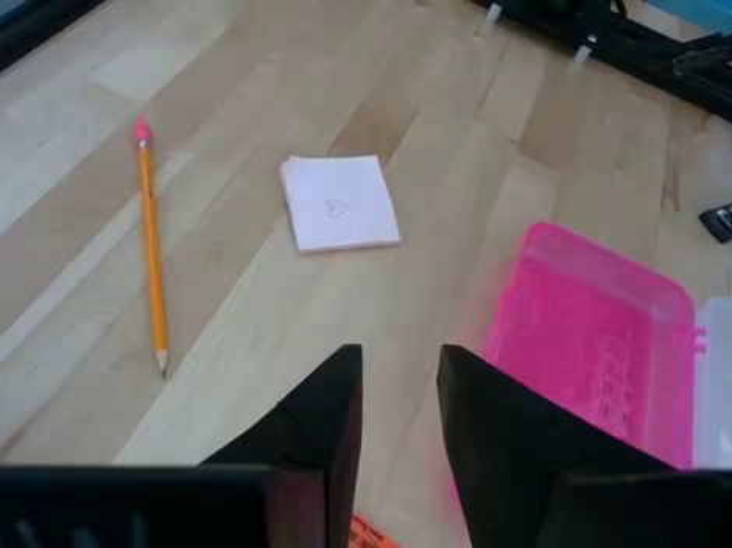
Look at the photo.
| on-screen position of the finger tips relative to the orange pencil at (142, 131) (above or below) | below |
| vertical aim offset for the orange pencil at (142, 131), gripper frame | 1.4 inches up |
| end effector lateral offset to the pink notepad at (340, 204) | 0.8 inches left |
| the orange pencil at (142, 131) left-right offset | 6.6 inches left |
